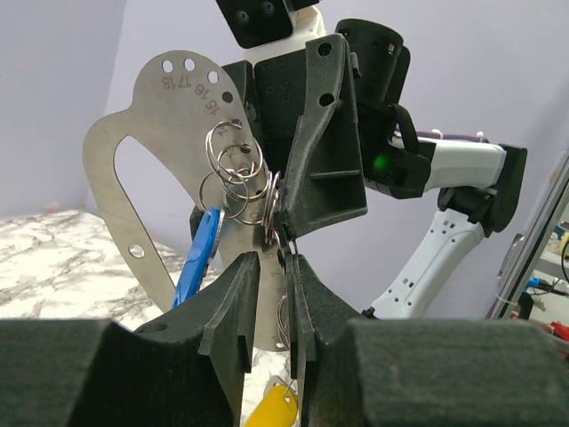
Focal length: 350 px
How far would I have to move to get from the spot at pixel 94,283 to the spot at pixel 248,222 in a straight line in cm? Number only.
59.1
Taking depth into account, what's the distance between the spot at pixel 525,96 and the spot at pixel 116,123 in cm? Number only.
78.0
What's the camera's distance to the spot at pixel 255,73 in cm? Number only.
21.8
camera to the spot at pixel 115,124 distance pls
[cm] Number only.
13.9
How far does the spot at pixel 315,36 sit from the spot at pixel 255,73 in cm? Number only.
4.4
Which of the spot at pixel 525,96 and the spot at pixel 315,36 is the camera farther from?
spot at pixel 525,96
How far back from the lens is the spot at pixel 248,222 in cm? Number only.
14.1
